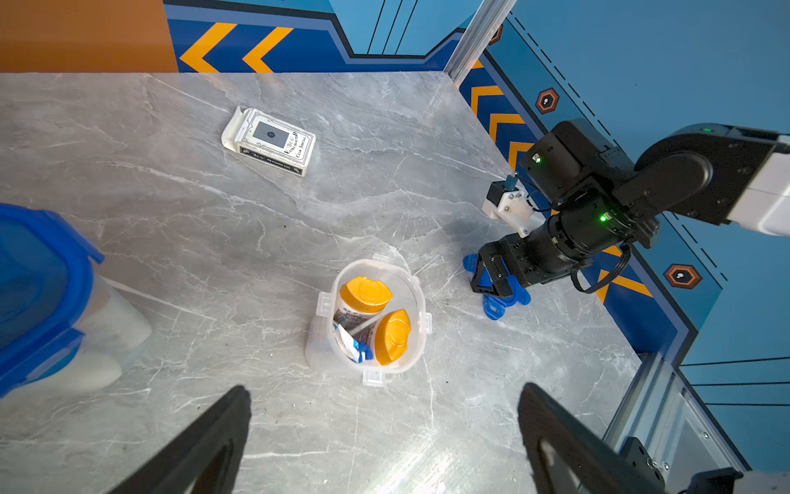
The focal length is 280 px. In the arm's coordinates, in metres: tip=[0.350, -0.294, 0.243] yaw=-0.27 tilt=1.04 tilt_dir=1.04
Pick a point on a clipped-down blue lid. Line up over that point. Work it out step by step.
Clipped-down blue lid: at (64, 256)
Going straight down, the gripper lands at: (294, 406)
Gap right in the picture ≈ -0.142 m
Gap up in the picture ≈ 0.060 m
Picture right, in the arm's axes = (cos(yaw), sin(yaw)) = (cos(-0.27), sin(-0.27)) = (0.964, -0.267)
Picture up, in the arm's axes = (-sin(yaw), cos(yaw)) = (0.267, 0.964)
Move = gap right × picture right + gap up × picture up = -0.142 × (0.964, -0.267) + 0.060 × (0.267, 0.964) = (-0.121, 0.096) m
Goal = tip + move = (0.350, -0.294) + (-0.121, 0.096) = (0.229, -0.198) m
Distance to move = √((-0.121)² + 0.096²) = 0.154 m
Already lined up (within 0.02 m)? 0.154 ≥ 0.02, so no
